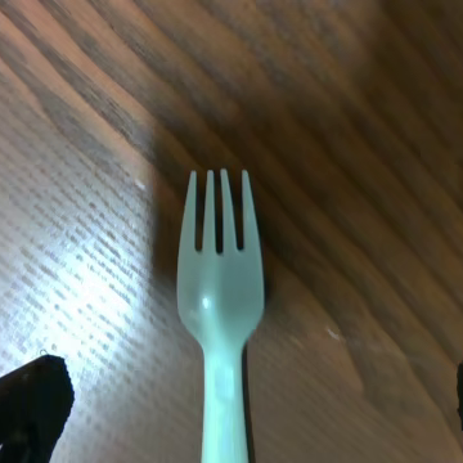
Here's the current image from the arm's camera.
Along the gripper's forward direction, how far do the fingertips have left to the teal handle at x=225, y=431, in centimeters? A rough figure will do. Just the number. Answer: 3
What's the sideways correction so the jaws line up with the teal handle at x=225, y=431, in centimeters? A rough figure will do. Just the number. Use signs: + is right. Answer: -1
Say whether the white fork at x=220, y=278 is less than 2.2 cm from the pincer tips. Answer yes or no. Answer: no
